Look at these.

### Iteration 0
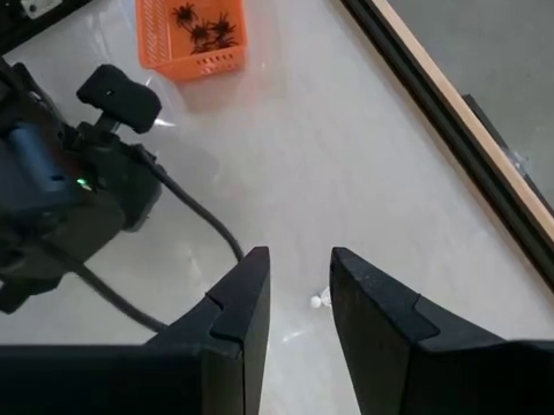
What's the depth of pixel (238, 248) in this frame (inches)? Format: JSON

{"estimate_in": 15.4}


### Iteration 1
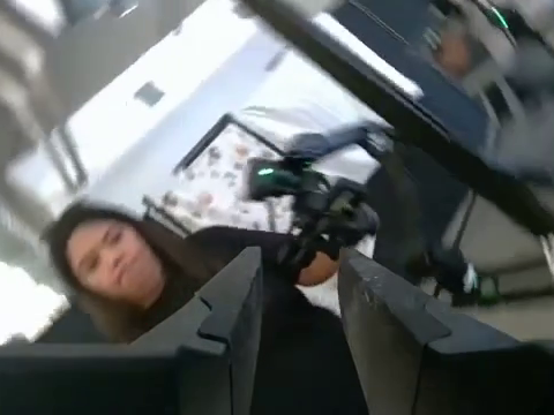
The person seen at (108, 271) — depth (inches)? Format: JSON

{"estimate_in": 26.4}

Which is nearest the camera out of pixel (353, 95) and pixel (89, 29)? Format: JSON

{"estimate": "pixel (353, 95)"}

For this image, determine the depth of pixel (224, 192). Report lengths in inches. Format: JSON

{"estimate_in": 108.4}

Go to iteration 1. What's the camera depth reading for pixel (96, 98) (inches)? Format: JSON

{"estimate_in": 120.1}

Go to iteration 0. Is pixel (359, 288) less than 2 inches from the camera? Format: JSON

{"estimate": false}

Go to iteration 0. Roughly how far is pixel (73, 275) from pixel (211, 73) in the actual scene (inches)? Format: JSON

{"estimate_in": 10.7}

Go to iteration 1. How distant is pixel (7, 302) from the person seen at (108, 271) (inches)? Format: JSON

{"estimate_in": 99.6}

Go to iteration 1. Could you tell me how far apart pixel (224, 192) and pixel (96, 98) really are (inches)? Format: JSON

{"estimate_in": 54.2}

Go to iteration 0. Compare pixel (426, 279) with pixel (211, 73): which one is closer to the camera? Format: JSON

{"estimate": "pixel (426, 279)"}

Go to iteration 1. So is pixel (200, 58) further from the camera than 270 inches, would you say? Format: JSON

{"estimate": false}

